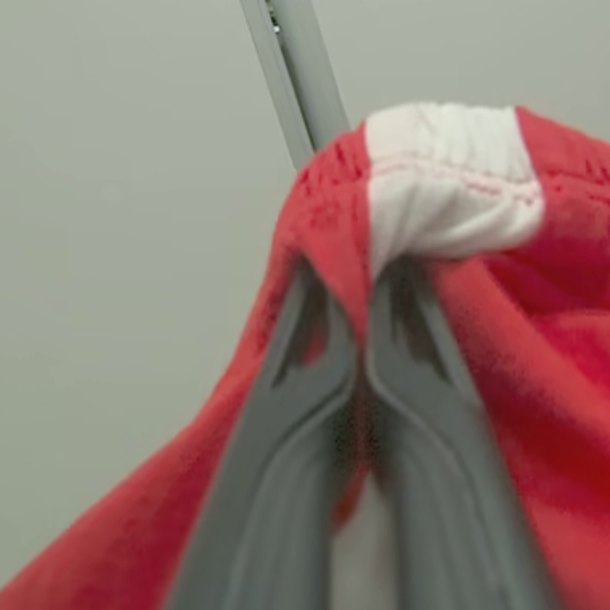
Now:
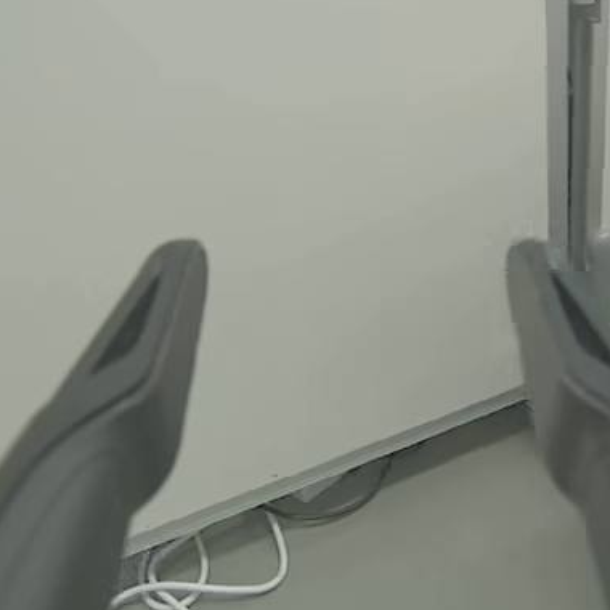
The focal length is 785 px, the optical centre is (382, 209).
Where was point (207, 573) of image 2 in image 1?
out of view
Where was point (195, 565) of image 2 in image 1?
out of view
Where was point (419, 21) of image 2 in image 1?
[211, 337]
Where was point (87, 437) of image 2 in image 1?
on the gripper
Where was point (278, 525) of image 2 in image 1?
out of view
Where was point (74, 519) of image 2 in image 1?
on the gripper
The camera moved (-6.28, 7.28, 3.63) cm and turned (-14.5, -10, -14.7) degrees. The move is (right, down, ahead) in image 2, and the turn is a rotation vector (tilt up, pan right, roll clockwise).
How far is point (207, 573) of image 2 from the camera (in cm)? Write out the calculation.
Match in image 1: out of view, so can't triangulate
Depth ≈ 76.3 cm
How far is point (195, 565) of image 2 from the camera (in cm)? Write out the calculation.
Match in image 1: out of view, so can't triangulate
Depth ≈ 77.5 cm
